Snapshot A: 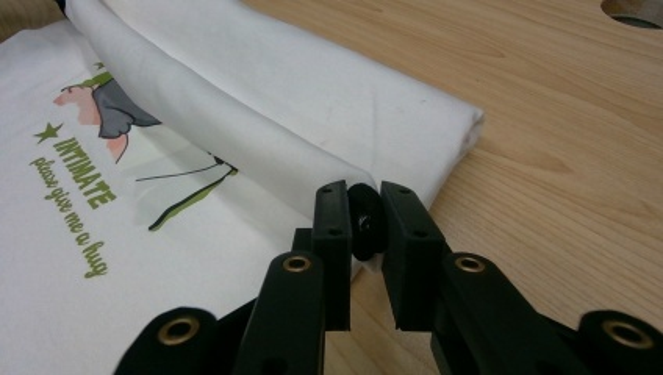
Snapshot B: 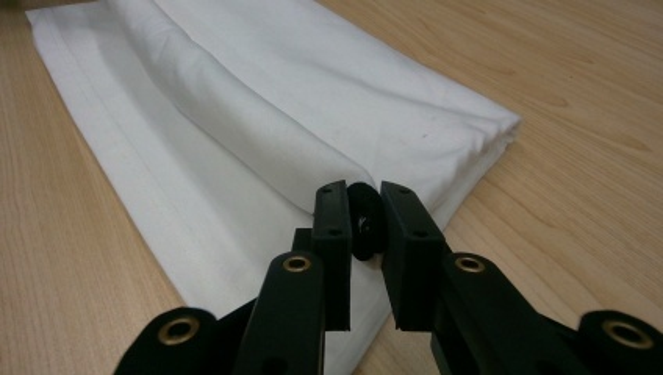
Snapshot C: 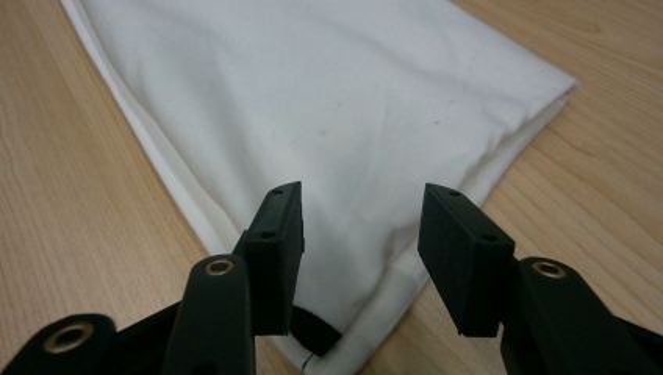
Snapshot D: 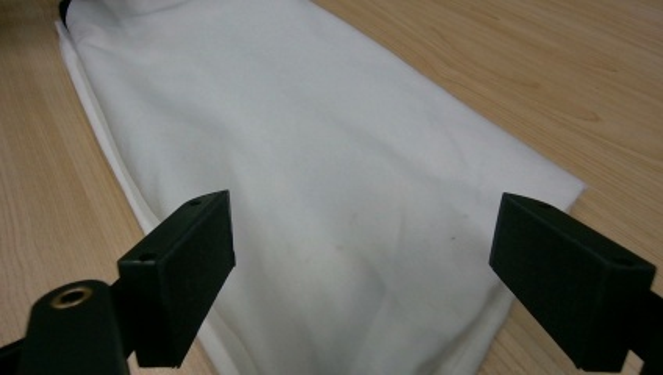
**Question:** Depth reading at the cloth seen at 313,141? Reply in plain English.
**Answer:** 19.4cm or so.

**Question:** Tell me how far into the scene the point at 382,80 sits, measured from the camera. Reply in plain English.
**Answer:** That's 22.3cm.

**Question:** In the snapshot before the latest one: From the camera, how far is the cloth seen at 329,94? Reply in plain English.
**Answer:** Roughly 15.8cm from the viewpoint.

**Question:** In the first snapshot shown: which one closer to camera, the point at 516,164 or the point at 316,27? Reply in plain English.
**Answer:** Looks like the point at 516,164.

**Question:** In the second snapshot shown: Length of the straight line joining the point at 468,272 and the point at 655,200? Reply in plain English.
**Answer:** I get 17.8cm.

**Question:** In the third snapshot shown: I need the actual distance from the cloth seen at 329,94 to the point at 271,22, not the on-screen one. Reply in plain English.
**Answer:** I get 6.4cm.

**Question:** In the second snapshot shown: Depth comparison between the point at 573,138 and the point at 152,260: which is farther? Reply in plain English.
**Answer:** The point at 573,138, by depth.

